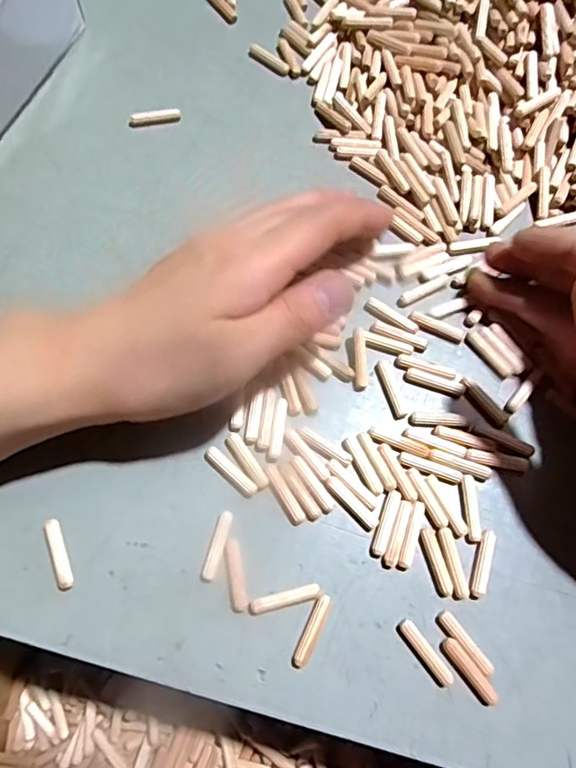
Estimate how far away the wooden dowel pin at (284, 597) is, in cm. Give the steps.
Edge pixels: (248, 609), (320, 590)
Physical span ≈ 3.2 cm
Span in the image = √((320 - 248)² + (609 - 590)²) = 74 px
Focal length ≈ 540 px
Depth = focal length × physical span / span in the image = 540 × 3.2 / 74 = 23.4 cm
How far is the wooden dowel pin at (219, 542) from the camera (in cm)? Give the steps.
Edge pixels: (228, 511), (206, 582)
Physical span ≈ 3.3 cm
Span in the image = √((228 - 206)² + (582 - 511)²) = 74 px
Depth = focal length × physical span / span in the image = 540 × 3.3 / 74 = 24.1 cm
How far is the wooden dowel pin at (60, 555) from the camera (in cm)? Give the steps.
Edge pixels: (50, 519), (67, 590)
Physical span ≈ 3.2 cm
Span in the image = √((67 - 50)² + (590 - 519)²) = 73 px
Depth = focal length × physical span / span in the image = 540 × 3.2 / 73 = 23.7 cm
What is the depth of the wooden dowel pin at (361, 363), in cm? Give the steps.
Edge pixels: (360, 328), (361, 390)
Physical span ≈ 3.1 cm
Span in the image = √((361 - 360)² + (390 - 328)²) = 62 px
Depth = focal length × physical span / span in the image = 540 × 3.1 / 62 = 27.0 cm
